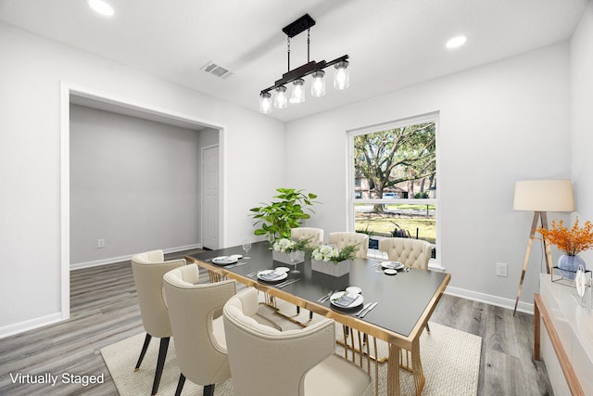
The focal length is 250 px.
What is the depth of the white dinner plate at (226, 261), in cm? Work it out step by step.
Edge pixels: (211, 261), (238, 260)
True size ~ 22.8 cm
Size in pixels = sqrt((238 - 211)**2 + (261 - 260)**2) = 27 px
Distance from the camera = focal length * true size / size in pixels = 250 * 22.8 / 27 = 211.1 cm
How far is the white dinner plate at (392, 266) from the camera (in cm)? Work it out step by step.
Edge pixels: (380, 264), (404, 266)
True size ~ 18.4 cm
Size in pixels = sqrt((404 - 380)**2 + (266 - 264)**2) = 24 px
Distance from the camera = focal length * true size / size in pixels = 250 * 18.4 / 24 = 191.7 cm
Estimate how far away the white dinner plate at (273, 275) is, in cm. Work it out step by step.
Edge pixels: (257, 276), (287, 276)
True size ~ 20.8 cm
Size in pixels = 287 - 257 = 30 px
Distance from the camera = focal length * true size / size in pixels = 250 * 20.8 / 30 = 173.3 cm
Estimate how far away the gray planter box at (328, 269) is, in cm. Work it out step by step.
Edge pixels: (311, 268), (350, 269)
True size ~ 27.5 cm
Size in pixels = sqrt((350 - 311)**2 + (269 - 268)**2) = 39 px
Distance from the camera = focal length * true size / size in pixels = 250 * 27.5 / 39 = 176.3 cm
